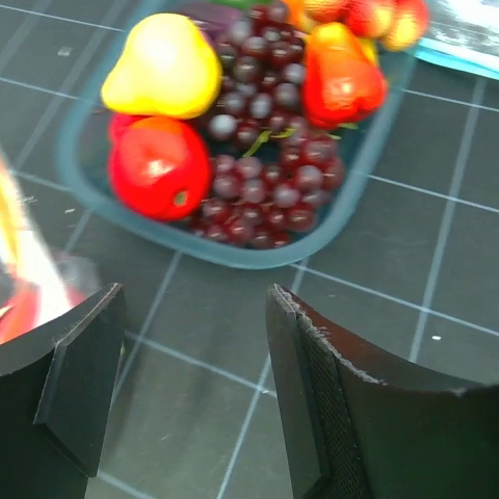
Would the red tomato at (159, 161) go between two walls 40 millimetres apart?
no

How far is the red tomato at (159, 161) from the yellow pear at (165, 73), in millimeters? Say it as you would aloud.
sixty-four millimetres

